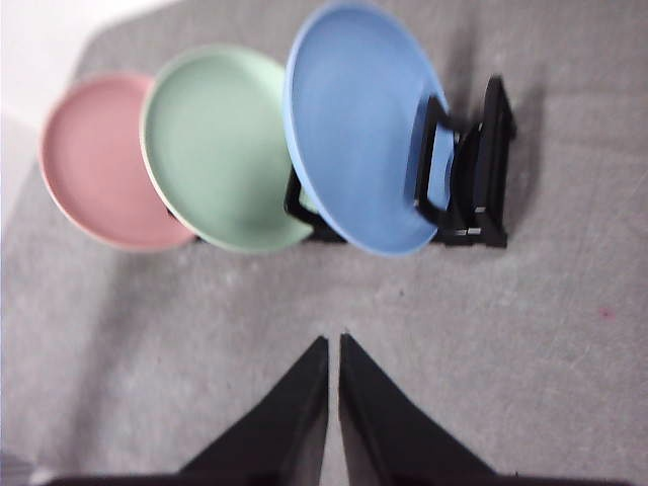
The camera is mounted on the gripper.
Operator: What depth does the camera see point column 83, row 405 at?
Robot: 56.3 centimetres
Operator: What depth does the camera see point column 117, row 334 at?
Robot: 57.8 centimetres
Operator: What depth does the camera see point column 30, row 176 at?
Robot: 84.6 centimetres
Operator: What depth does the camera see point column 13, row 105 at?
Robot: 87.6 centimetres
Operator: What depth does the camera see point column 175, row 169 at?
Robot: 39.3 centimetres
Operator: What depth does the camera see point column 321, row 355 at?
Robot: 10.8 centimetres
